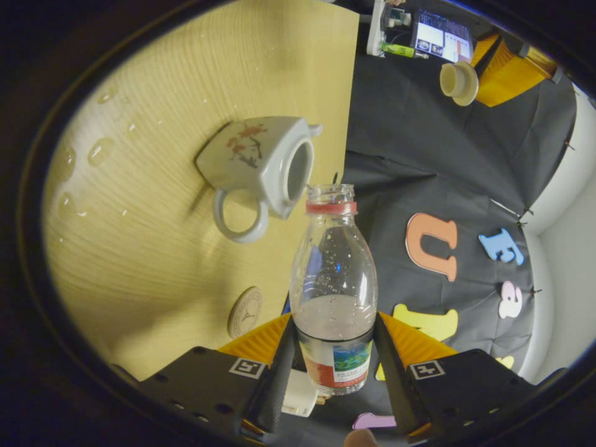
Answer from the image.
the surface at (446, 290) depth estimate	57.8cm
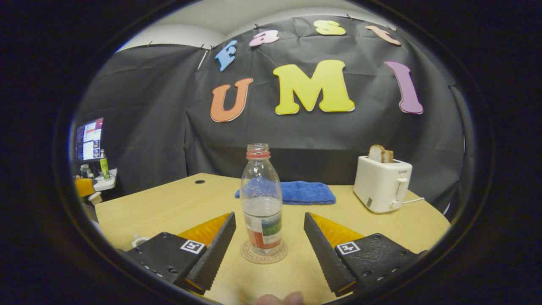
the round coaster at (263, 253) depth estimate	19.3cm
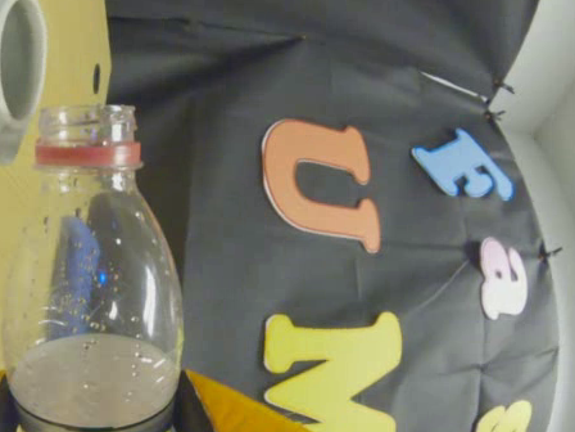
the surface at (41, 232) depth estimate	9.2cm
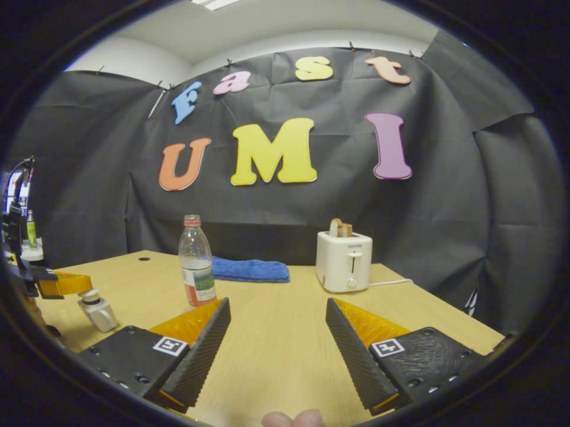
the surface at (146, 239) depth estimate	81.6cm
